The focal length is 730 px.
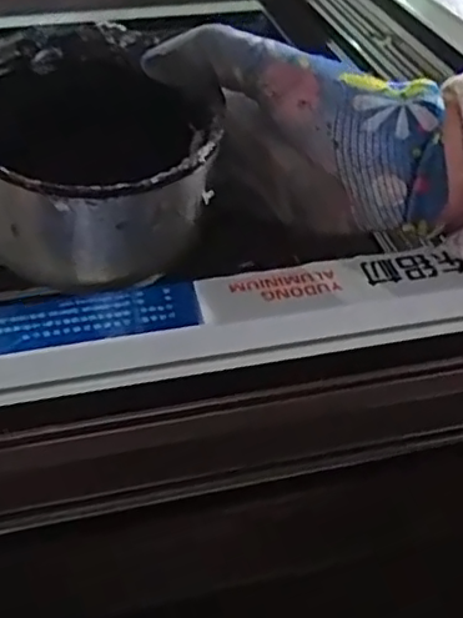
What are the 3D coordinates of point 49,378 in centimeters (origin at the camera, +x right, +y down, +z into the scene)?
(-6.4, 2.5, 26.2)

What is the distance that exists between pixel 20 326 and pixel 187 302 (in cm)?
5.9

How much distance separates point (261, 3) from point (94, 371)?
90.0cm

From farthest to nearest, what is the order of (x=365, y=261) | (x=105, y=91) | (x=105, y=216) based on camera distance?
1. (x=105, y=91)
2. (x=365, y=261)
3. (x=105, y=216)

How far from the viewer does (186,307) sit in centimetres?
26.6

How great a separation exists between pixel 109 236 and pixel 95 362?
45mm

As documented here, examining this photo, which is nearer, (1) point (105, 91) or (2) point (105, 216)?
(2) point (105, 216)

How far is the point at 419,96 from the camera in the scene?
0.886 ft

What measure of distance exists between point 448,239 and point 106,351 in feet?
0.449

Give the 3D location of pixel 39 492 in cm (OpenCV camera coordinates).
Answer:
(-7.7, 7.3, 29.6)

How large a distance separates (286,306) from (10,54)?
0.152 metres

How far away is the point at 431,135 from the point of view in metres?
0.264

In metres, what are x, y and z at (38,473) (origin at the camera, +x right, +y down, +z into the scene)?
(-0.076, 0.065, 0.292)

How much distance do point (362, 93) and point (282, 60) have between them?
0.106ft

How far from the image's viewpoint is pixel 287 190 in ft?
1.025

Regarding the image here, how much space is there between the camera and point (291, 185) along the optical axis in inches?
12.19

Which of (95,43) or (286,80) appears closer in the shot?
(286,80)

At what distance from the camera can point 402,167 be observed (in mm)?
278

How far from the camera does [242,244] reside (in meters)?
0.335

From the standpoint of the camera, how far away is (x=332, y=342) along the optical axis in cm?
27.8

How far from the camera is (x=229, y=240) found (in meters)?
0.331

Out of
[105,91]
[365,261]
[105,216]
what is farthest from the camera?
[105,91]

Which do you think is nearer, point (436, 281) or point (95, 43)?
point (436, 281)
